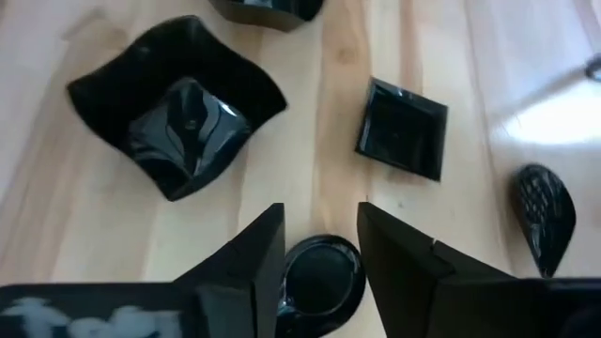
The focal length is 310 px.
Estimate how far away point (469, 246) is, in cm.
20.7
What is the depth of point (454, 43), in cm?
26.9
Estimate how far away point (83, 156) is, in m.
0.175
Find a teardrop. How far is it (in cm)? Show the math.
Position in the image: (545, 216)
Edges: (526, 164), (563, 255)
Span in the image = sqrt((563 - 526)^2 + (255 - 164)^2) = 98 px
Actual span ≈ 6.7 cm
Depth = focal length * actual span / span in the image = 310 * 6.7 / 98 = 21.2 cm
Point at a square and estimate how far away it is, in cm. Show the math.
Position in the image: (404, 127)
Edges: (363, 115), (444, 143)
Span in the image = sqrt((444 - 363)^2 + (143 - 115)^2) = 86 px
Actual span ≈ 6.1 cm
Depth = focal length * actual span / span in the image = 310 * 6.1 / 86 = 22.0 cm
